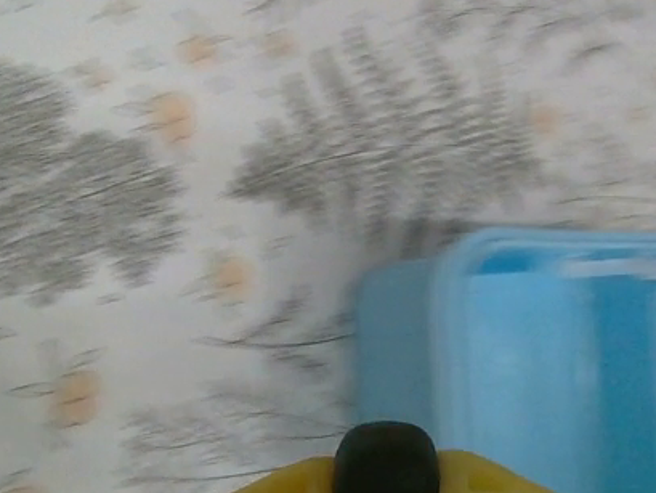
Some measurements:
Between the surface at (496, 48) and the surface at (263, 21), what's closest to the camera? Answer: The surface at (263, 21)
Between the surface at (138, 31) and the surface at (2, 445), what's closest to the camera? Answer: The surface at (2, 445)
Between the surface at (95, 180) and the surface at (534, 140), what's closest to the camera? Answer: The surface at (95, 180)
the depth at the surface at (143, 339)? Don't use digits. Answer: Twenty-one centimetres
